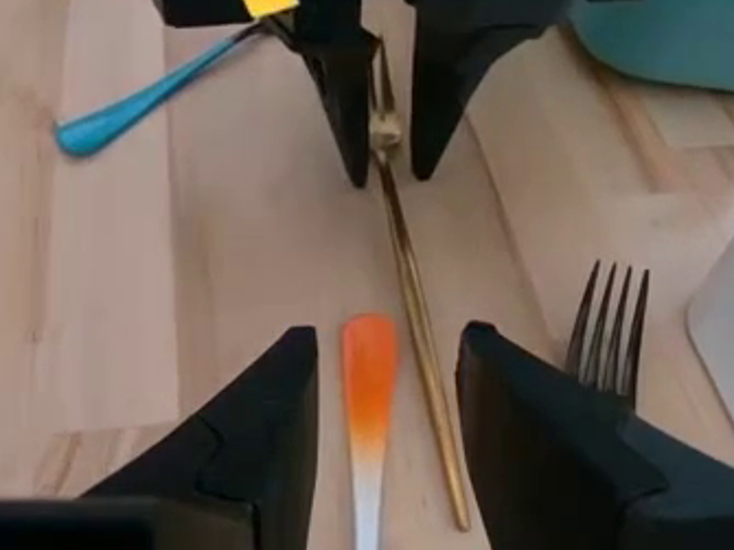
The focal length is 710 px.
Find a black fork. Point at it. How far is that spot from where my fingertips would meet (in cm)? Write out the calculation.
Where the fingertips would meet: at (396, 350), depth ≈ 10.9 cm
Black fork: at (603, 358), depth ≈ 26.3 cm
Forward = object depth - fingertip depth = 26.3 - 10.9 = 15.4 cm
Right of the fingertips ≈ 9.2 cm
Down from the fingertips ≈ 2.9 cm
Total distance = sqrt(forward^2 + right^2 + down^2) = sqrt(15.4^2 + 9.2^2 + 2.9^2) = 18.2 cm
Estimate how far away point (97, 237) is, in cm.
27.5
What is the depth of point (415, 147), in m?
0.30
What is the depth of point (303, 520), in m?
0.09
